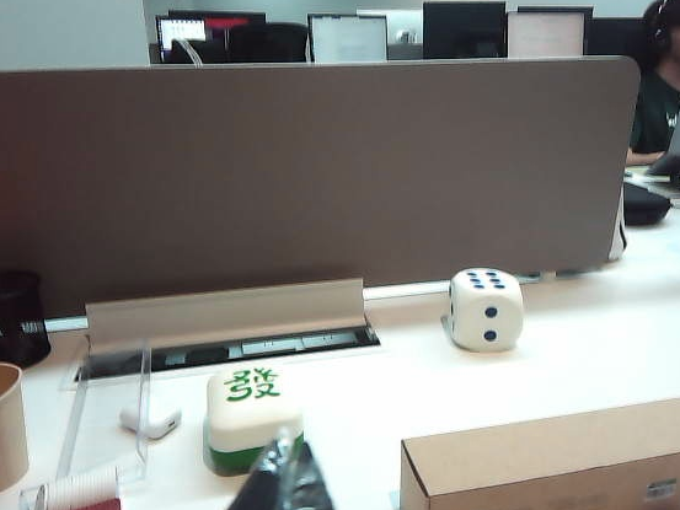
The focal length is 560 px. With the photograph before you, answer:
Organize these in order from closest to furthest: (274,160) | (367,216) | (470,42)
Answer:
(274,160), (367,216), (470,42)

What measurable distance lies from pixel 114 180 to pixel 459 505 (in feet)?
1.780

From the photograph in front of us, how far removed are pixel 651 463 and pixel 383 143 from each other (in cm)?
47.8

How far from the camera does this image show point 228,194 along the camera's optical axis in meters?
0.734

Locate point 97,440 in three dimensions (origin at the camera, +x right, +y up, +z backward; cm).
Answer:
(-23.9, -18.3, -55.9)

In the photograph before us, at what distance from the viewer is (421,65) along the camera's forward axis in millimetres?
716

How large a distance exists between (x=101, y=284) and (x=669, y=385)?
70.5 cm

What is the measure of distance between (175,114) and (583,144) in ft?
1.870

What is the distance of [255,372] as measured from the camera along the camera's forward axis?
1.821 feet

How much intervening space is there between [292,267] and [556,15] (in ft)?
10.879

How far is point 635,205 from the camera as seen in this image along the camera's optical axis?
3.679 feet

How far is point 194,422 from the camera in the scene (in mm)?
584

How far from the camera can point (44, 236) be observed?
27.87 inches

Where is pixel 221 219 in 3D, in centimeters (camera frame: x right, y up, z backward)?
(-15.8, 4.8, -74.5)

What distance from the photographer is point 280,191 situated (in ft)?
2.448

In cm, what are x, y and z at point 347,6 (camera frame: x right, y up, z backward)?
(5.5, 185.5, -413.4)

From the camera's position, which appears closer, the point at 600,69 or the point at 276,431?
the point at 276,431

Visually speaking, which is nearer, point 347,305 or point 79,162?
point 79,162

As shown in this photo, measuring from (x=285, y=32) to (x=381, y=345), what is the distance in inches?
54.15

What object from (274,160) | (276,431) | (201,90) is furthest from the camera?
(274,160)

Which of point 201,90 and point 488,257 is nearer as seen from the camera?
point 201,90

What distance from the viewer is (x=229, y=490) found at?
49.5cm

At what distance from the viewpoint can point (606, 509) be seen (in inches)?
17.20
